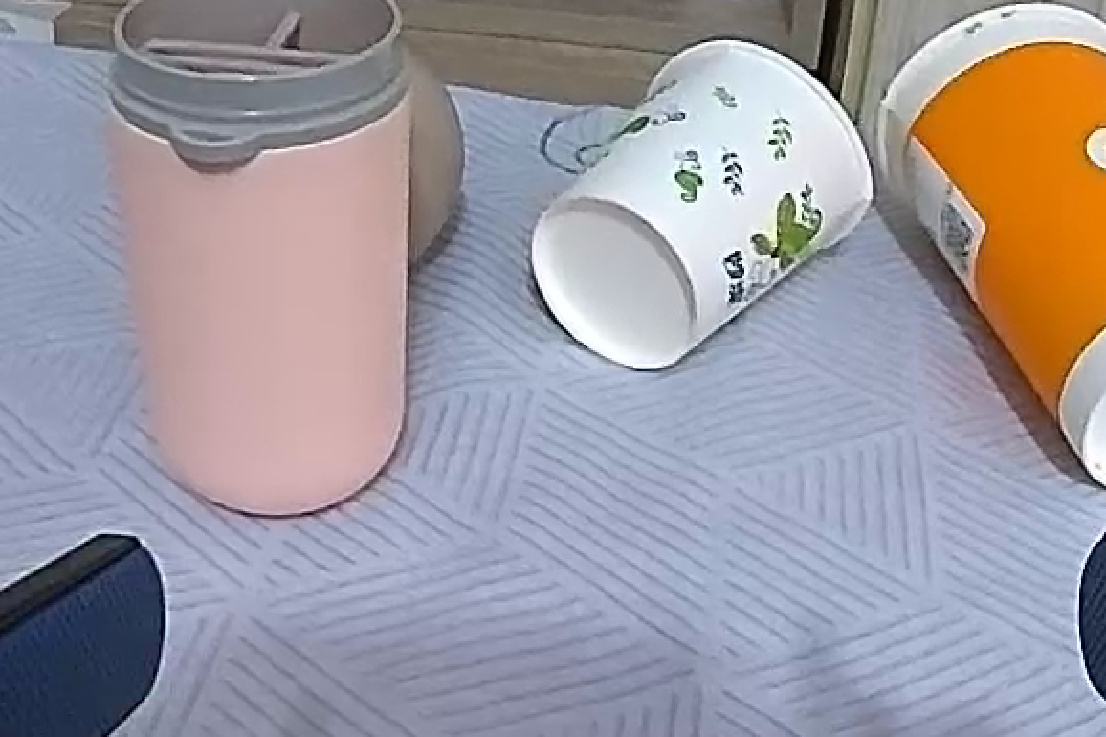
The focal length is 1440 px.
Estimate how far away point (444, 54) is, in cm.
78.9
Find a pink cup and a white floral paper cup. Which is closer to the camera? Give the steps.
Pink cup: pixel (270, 265), depth: about 27.8 cm
White floral paper cup: pixel (697, 200), depth: about 36.6 cm
Comparison: 27.8 < 36.6
Closer to the camera: pink cup
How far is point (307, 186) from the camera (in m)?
0.271
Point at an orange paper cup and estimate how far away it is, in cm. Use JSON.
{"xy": [1085, 232], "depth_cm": 35.7}
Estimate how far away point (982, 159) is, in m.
0.393
